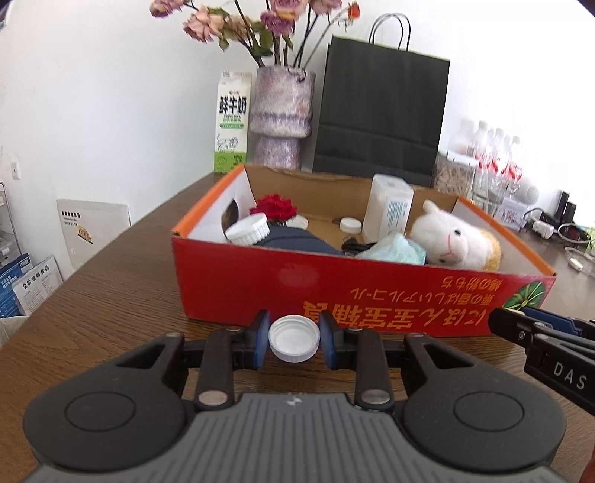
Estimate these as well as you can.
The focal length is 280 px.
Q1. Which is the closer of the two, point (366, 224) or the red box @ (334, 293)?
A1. red box @ (334, 293)

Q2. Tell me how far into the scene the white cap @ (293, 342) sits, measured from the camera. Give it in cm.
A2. 12.9

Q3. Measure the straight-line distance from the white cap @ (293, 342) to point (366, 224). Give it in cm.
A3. 24.3

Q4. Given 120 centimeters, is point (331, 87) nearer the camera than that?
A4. Yes

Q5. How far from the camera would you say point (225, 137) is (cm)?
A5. 56.2

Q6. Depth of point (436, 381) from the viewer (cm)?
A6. 6.1

